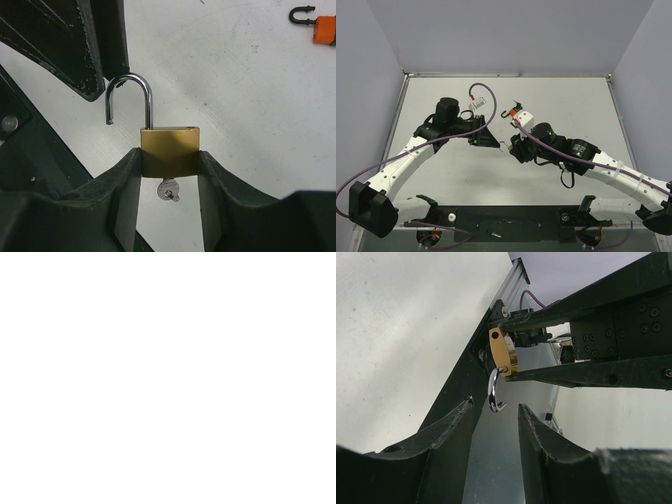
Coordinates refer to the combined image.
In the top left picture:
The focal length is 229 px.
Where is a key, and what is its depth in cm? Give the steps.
Position in the image: (167, 190)
Opposite edges: (157, 190), (178, 190)
Size in pixels = 178 - 157 = 21 px
Actual size ≈ 1.6 cm
Distance = focal length * actual size / size in pixels = 229 * 1.6 / 21 = 17.4 cm
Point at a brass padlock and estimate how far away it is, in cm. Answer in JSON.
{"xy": [169, 146], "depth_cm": 13.7}
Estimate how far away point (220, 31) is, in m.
0.392
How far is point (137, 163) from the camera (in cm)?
12.7
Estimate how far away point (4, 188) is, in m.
0.390
